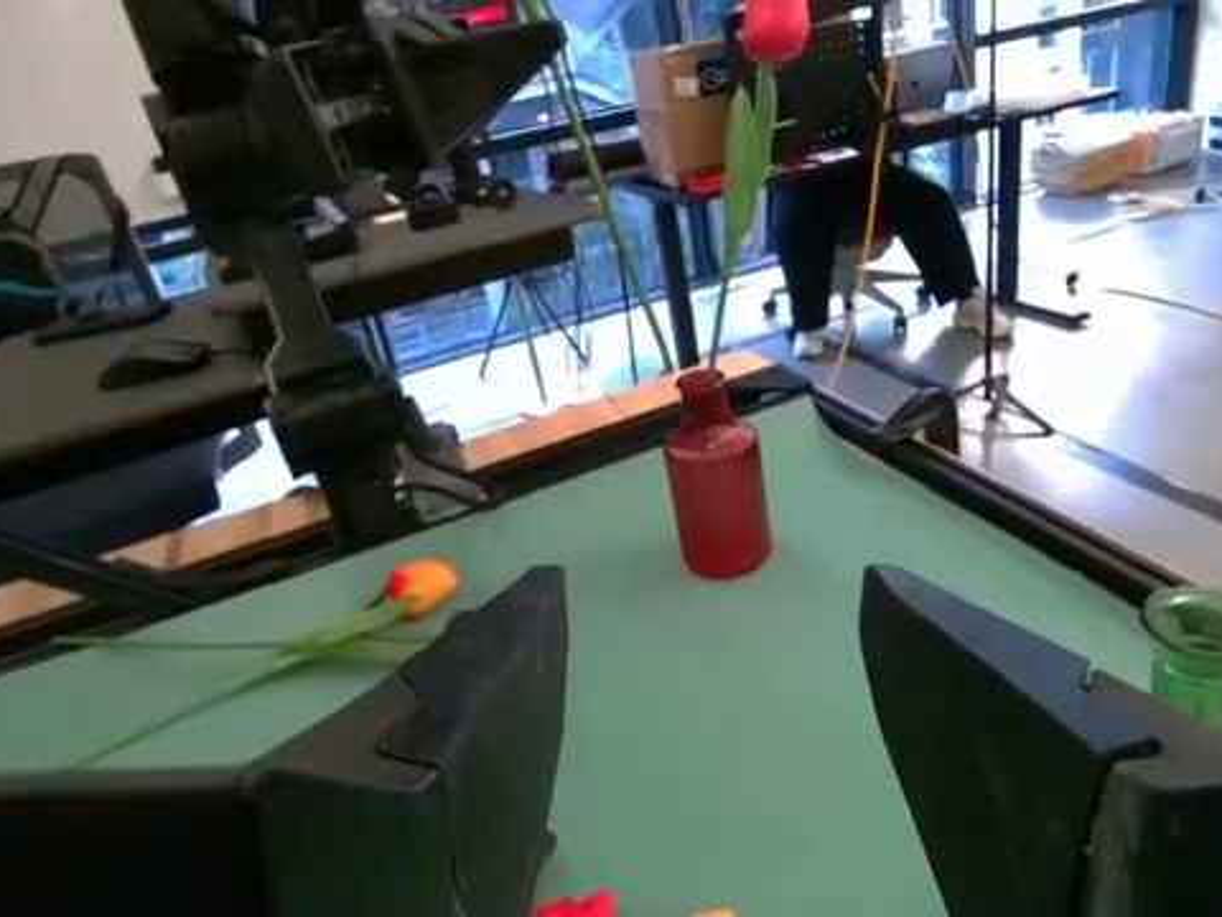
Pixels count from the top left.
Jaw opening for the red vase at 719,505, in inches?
2.1 in.
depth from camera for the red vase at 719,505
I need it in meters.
0.504 m.
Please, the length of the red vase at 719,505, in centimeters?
13.4 cm.
